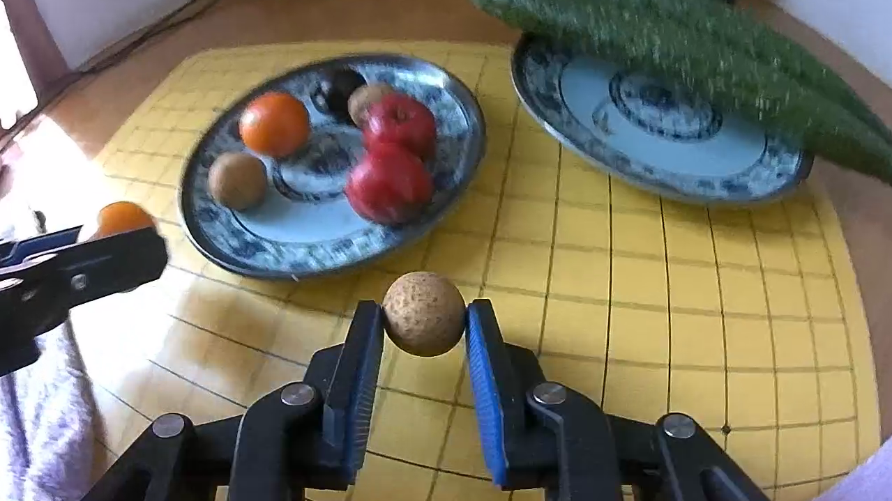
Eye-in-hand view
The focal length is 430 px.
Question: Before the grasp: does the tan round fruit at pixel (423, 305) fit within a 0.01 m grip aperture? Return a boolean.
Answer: false

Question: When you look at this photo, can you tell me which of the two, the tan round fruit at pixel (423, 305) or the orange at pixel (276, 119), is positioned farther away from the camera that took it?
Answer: the orange

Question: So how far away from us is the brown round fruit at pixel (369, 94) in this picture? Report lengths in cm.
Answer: roughly 19.6 cm

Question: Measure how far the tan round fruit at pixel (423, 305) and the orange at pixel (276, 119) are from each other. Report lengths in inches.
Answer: roughly 4.7 in

